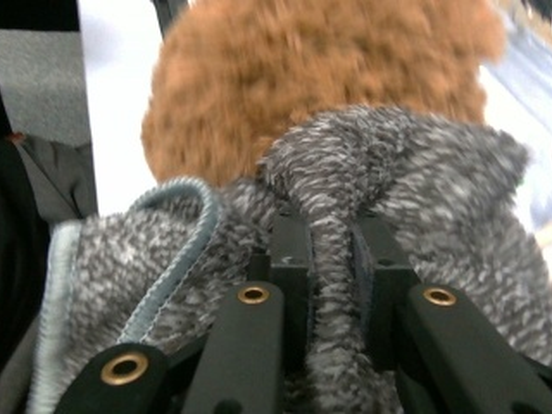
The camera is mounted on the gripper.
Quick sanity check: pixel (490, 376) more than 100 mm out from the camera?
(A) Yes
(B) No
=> (B) No
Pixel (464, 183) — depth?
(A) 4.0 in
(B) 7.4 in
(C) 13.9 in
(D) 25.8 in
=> (A) 4.0 in
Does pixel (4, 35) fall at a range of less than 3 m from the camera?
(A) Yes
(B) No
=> (A) Yes
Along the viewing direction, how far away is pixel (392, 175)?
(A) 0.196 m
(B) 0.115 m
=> (B) 0.115 m
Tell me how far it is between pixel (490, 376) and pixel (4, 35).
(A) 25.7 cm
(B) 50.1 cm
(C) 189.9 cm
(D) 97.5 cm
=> (C) 189.9 cm
